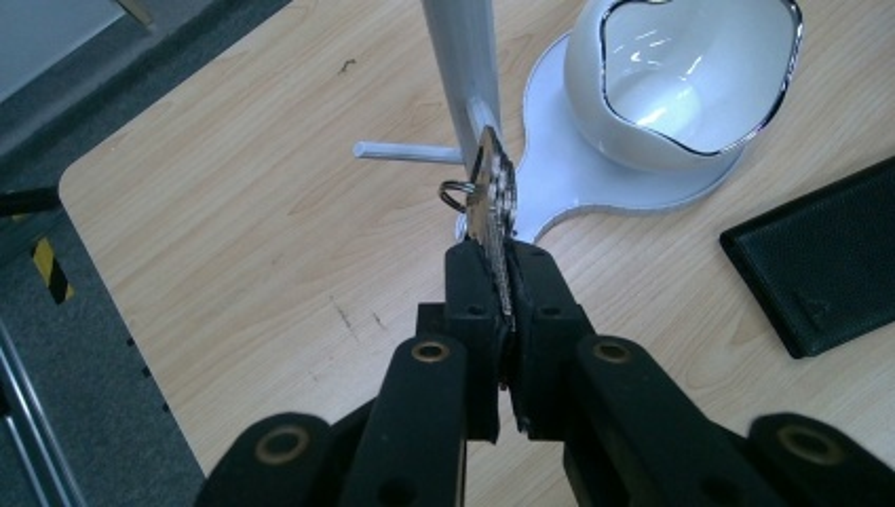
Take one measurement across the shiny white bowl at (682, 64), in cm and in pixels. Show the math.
True size ≈ 13.1 cm
Opposite edges: (566, 85), (786, 85)
Apparent size = 786 − 566 = 220 px
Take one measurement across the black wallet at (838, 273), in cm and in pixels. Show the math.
True size ≈ 9.5 cm
Opposite edges: (805, 195), (864, 332)
Apparent size = √((864 − 805)² + (332 − 195)²) = 149 px
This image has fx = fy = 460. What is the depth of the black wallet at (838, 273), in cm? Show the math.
Distance from the camera = focal length × true size ÷ apparent size = 460 × 9.5 ÷ 149 = 29.3 cm
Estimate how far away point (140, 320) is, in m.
0.371
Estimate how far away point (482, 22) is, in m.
0.132
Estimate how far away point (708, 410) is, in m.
0.299
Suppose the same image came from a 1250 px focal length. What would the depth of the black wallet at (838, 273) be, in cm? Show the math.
Distance from the camera = focal length × true size ÷ apparent size = 1250 × 9.5 ÷ 149 = 79.7 cm
